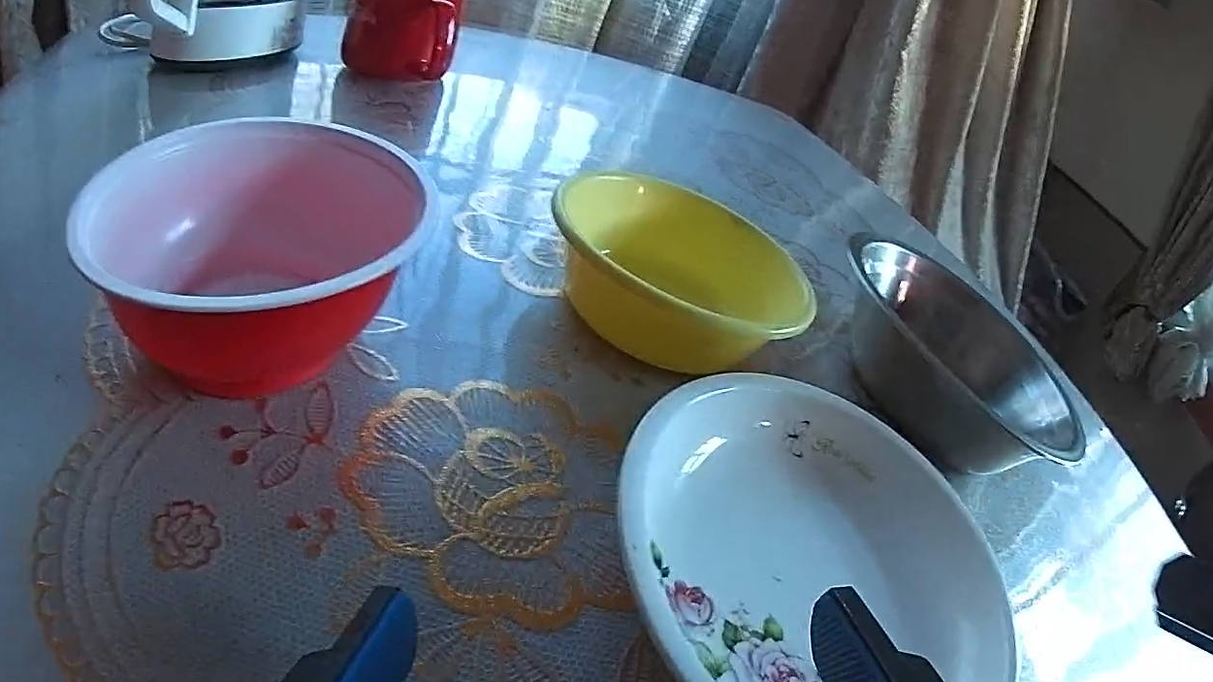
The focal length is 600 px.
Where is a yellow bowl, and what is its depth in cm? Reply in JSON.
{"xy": [678, 264], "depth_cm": 27.8}
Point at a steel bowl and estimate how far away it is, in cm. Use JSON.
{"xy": [959, 352], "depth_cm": 31.6}
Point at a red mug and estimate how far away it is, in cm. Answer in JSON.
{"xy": [406, 16], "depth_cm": 32.1}
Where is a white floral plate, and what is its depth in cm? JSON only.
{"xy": [813, 555], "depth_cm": 19.1}
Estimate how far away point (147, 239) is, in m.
0.142
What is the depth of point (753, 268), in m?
0.265
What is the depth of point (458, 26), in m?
0.357
